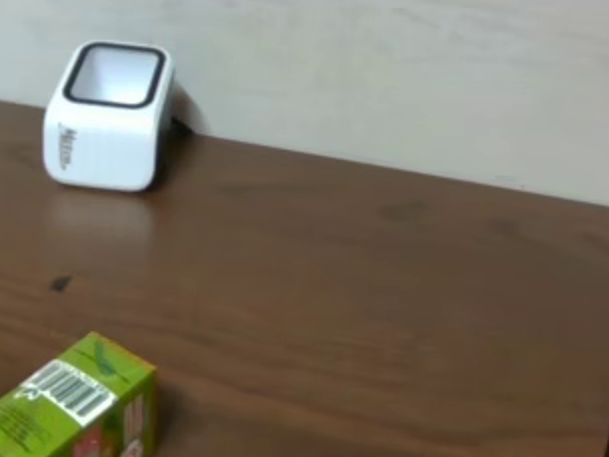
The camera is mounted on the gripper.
For point <252, 376> versus point <270, 212>, closer to the camera is point <252, 376>.
Point <296, 150> has a depth from the camera of 60 cm.
The photo places point <12, 350> at a depth of 33 cm.
Point <54, 230> lies at roughly 44 cm from the camera.
